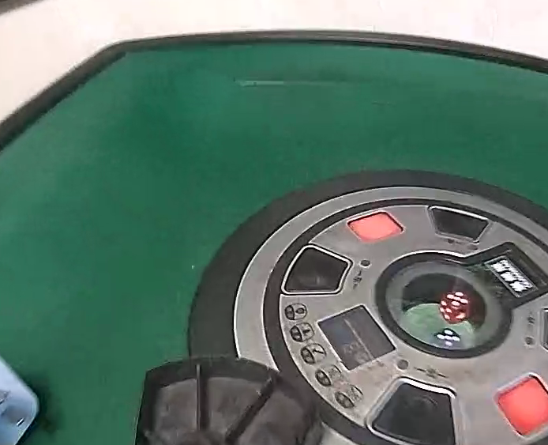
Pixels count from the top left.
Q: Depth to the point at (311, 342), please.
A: 7.6 inches
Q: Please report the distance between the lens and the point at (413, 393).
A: 6.7 inches
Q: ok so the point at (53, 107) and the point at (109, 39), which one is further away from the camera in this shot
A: the point at (109, 39)
